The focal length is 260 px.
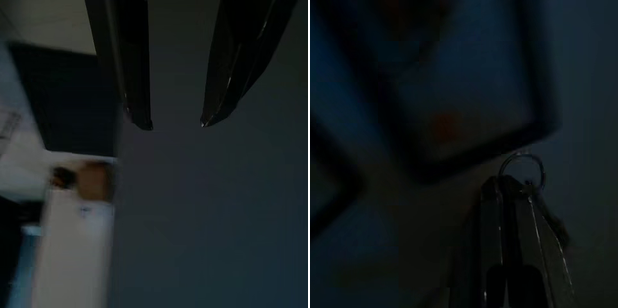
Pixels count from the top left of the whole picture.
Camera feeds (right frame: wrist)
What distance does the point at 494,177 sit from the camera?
101 mm

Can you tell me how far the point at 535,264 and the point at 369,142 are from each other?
0.241 feet

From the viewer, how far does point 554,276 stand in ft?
0.211

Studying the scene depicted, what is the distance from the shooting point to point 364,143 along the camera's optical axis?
0.333 feet

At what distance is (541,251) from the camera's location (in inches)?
2.75

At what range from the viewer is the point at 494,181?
9.8 centimetres

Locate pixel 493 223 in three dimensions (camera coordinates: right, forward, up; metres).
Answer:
(0.009, 0.079, -0.021)

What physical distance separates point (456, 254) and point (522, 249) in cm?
1.9

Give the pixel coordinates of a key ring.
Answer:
(521, 172)

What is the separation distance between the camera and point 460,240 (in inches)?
3.01

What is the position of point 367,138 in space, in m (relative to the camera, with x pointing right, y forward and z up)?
(-0.037, 0.101, 0.006)

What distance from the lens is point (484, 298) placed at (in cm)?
6.2

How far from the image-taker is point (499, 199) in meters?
0.087
